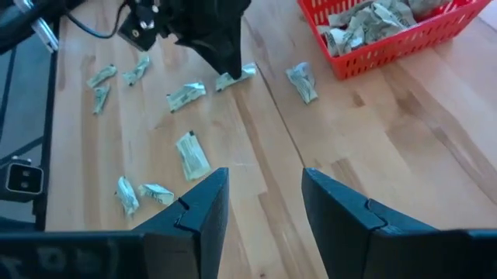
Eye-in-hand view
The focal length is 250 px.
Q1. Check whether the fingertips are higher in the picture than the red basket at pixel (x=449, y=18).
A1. No.

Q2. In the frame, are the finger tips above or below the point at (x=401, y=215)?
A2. The finger tips appear above the point at (x=401, y=215) in the frame.

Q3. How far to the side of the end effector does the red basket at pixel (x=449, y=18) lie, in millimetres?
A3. Something like 168 millimetres to the right.

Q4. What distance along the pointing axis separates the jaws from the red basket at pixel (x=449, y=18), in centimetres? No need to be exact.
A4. That'd be 15 centimetres.

